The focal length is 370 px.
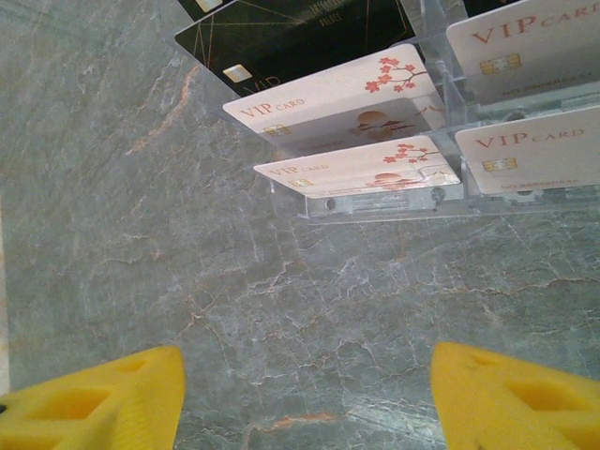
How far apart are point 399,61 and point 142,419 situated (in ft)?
0.397

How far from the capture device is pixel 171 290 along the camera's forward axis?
0.310 m

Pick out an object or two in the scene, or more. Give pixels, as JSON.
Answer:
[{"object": "clear plastic stand", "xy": [375, 201]}]

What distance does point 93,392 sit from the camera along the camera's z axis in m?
0.071

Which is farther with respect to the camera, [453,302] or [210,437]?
[210,437]

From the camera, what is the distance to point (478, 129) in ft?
0.402

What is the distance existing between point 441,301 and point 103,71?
1.235 ft

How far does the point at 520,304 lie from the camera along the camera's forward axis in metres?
0.162

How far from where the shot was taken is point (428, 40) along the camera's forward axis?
0.367 ft

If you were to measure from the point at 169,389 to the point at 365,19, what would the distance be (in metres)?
0.126

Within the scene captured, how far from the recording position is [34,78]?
0.464 m

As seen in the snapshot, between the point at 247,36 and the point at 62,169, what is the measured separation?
0.387 meters

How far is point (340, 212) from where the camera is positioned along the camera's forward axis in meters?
0.214

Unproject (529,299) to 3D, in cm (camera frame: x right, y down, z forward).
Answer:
(10.0, 3.4, 16.1)

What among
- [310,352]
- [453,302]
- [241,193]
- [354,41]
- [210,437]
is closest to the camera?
[354,41]

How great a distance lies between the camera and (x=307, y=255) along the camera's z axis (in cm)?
22.9

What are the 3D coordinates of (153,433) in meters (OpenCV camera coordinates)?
(-0.032, 0.045, 0.077)

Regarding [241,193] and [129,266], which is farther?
[129,266]
